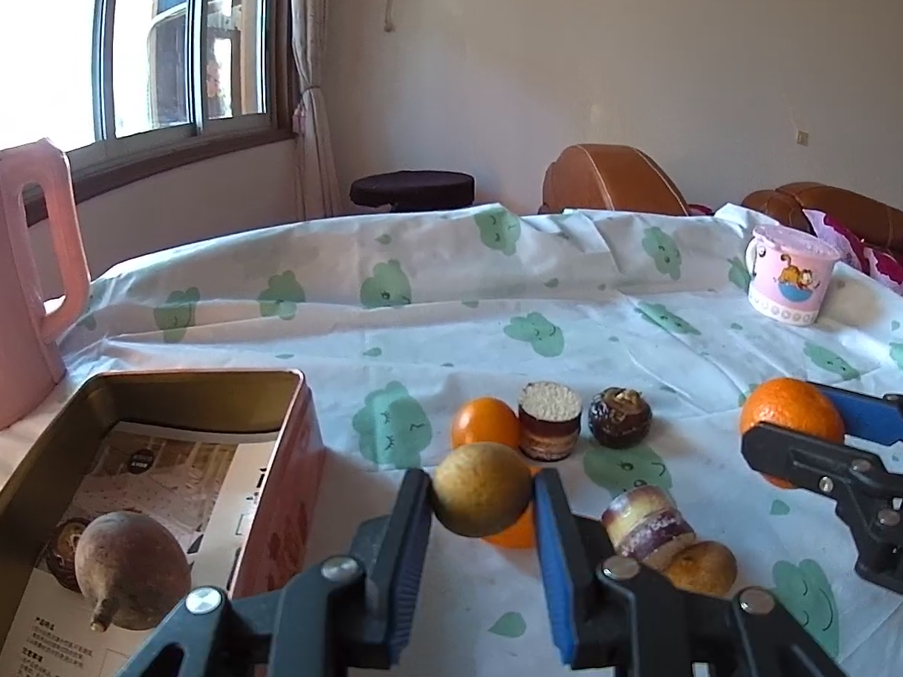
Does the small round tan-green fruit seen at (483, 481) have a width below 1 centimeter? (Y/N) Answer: N
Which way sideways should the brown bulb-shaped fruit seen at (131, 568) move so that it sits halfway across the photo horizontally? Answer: right
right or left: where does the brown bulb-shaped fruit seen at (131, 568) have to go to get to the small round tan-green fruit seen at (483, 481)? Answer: right
